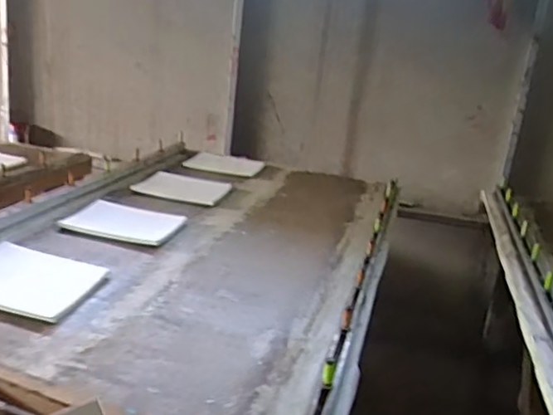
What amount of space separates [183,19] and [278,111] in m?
0.585

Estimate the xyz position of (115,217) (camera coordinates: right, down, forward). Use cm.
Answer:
(-41.9, 2.7, 144.2)

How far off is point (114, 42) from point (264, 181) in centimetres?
119.7

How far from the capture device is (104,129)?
2727mm

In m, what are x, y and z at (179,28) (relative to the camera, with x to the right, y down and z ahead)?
(-0.434, -0.799, 2.491)

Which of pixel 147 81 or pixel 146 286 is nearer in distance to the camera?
pixel 146 286

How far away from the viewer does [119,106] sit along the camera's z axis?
268.6cm

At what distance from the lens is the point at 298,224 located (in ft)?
5.161

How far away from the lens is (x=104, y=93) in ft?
8.848

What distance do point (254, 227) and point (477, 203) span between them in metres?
1.145

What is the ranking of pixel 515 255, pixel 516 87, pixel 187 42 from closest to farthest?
1. pixel 515 255
2. pixel 516 87
3. pixel 187 42

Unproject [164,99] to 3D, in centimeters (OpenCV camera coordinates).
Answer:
(-52.4, -50.6, 260.1)

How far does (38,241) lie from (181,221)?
1.188 feet

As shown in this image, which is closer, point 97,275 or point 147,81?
point 97,275

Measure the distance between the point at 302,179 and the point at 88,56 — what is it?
4.479 ft

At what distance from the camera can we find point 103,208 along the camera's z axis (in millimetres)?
1476

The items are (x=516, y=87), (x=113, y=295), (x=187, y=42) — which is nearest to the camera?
(x=113, y=295)

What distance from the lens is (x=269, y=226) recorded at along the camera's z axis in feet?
5.068

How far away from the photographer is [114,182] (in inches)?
68.93

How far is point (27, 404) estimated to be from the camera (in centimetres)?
73.8

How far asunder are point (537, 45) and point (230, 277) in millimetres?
1429

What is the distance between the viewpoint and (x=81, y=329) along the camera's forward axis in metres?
0.965

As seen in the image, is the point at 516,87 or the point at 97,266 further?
the point at 516,87
